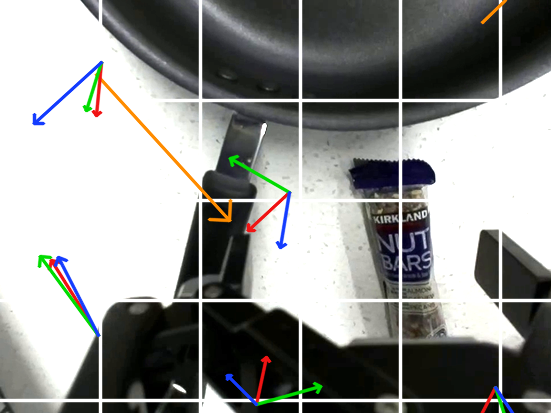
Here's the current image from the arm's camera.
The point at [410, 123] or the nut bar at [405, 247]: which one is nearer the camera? The point at [410, 123], I think.
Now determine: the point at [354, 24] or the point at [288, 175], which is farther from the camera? The point at [288, 175] is the farther one.
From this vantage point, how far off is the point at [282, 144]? Looks like 10.0in.
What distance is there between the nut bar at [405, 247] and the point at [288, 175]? That's roughly 3.2in.
